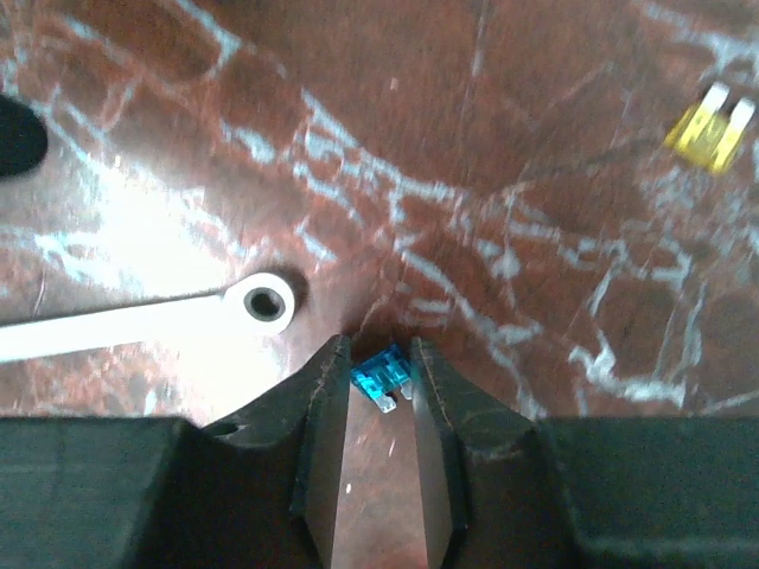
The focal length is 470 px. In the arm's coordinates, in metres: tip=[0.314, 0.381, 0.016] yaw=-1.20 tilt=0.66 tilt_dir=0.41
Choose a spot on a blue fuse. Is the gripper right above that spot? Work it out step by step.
Blue fuse: at (386, 372)
Where the gripper would land: (365, 340)
Offset right in the image ≈ 0.007 m
Offset up in the image ≈ -0.009 m
Image right, in the arm's axes = (cos(yaw), sin(yaw)) = (cos(-1.20), sin(-1.20)) = (0.362, -0.932)
Image up, in the arm's axes = (-sin(yaw), cos(yaw)) = (0.932, 0.362)
Move = offset right × image right + offset up × image up = 0.007 × (0.362, -0.932) + (-0.009) × (0.932, 0.362) = (-0.006, -0.010) m
Target = tip + move = (0.314, 0.381) + (-0.006, -0.010) = (0.308, 0.371) m
Distance to move = √((-0.006)² + (-0.010)²) = 0.012 m
Lined up (within 0.02 m)? 0.012 < 0.02, so yes
